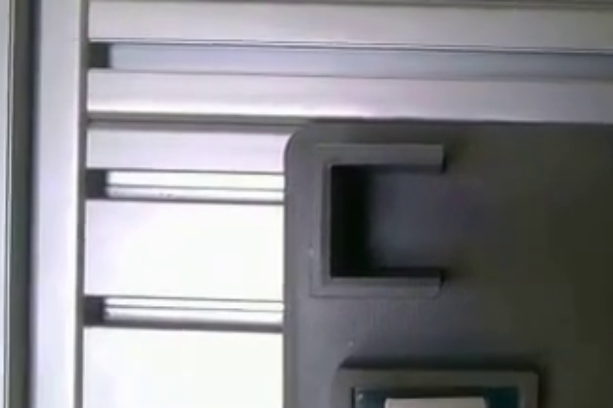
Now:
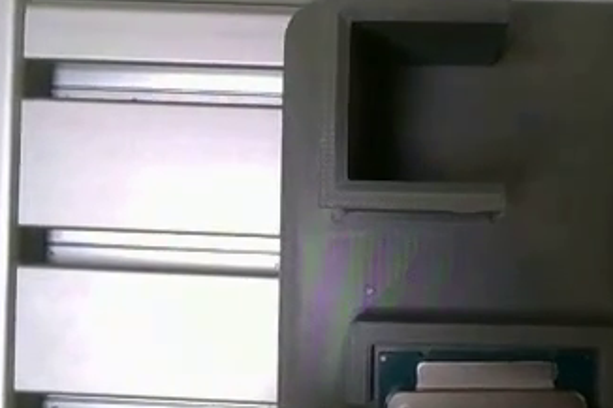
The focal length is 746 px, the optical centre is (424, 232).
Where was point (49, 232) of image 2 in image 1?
[107, 298]
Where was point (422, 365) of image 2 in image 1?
[388, 401]
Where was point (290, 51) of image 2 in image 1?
[288, 166]
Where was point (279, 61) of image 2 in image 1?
[280, 168]
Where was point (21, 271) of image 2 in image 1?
[86, 331]
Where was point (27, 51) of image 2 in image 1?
[88, 163]
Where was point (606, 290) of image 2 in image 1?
[528, 340]
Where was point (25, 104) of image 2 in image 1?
[87, 203]
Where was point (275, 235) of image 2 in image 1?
[281, 302]
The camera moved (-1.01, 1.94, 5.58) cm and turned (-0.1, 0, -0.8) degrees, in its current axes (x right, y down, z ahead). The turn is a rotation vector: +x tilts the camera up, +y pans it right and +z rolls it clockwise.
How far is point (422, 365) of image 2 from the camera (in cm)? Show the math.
In image 1: (388, 401)
Lens distortion: small
With the camera's turn undone = (388, 401) rotated by (0.1, 0, 0.8) degrees = (386, 399)
Shift in x = 386 - 422 = -36 px
Pixels from centre = 386 - 424 = -38 px
Depth = (focal length * move right - pixels from centre * move ahead) / shift = (746 * (-1.01) - (-38) * 5.58) / (-36) = (-753.46 - (-212.04)) / (-36) = -541.42 / (-36) = 15.0 cm
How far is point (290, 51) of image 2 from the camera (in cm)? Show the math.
In image 1: (288, 166)
Lens distortion: small
With the camera's turn undone = (288, 166) rotated by (0.1, 0, 0.8) degrees = (289, 163)
Shift in y = 163 - 51 = 112 px
Pixels from centre = 163 - 232 = -69 px
Depth = (focal length * move down - pixels from centre * move ahead) / shift = (746 * 1.94 - (-69) * 5.58) / 112 = (1447.24 - (-385.02)) / 112 = 1832.26 / 112 = 16.4 cm
